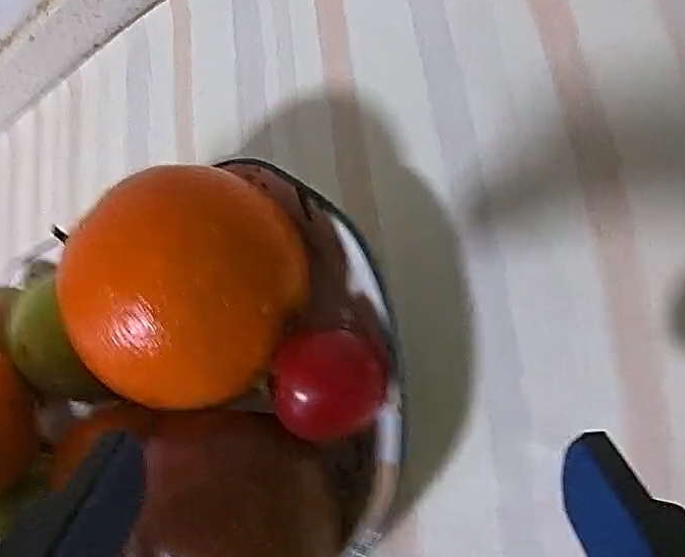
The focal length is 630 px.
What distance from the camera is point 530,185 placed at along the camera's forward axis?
0.595 feet

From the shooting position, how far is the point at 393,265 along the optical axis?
20.6 centimetres

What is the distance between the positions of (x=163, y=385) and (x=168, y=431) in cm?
1.5

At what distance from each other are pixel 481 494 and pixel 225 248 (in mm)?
105

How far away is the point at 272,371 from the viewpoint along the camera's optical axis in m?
0.169

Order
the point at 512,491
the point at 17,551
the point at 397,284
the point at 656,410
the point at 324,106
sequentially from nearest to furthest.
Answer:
the point at 17,551, the point at 656,410, the point at 512,491, the point at 397,284, the point at 324,106

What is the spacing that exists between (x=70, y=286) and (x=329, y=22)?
13.8 centimetres

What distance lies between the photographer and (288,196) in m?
0.195

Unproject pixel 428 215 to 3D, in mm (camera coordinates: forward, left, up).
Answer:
(200, -27, 20)

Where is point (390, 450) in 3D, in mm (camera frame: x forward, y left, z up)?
(168, -13, -47)

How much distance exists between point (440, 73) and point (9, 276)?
0.989ft

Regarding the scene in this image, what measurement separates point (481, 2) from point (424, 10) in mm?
22

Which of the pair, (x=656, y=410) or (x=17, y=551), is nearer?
(x=17, y=551)

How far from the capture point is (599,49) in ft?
0.561

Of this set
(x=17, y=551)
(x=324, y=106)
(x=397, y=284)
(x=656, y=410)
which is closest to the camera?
(x=17, y=551)

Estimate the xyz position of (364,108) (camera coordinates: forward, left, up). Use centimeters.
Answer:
(21.8, -0.8, 6.0)

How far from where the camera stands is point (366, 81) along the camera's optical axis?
219 millimetres

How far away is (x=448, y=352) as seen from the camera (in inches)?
7.57

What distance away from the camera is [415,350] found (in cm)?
19.9

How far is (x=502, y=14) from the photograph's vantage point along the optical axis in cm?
19.1

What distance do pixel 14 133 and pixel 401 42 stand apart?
29.8cm

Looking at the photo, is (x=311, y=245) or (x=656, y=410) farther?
(x=311, y=245)
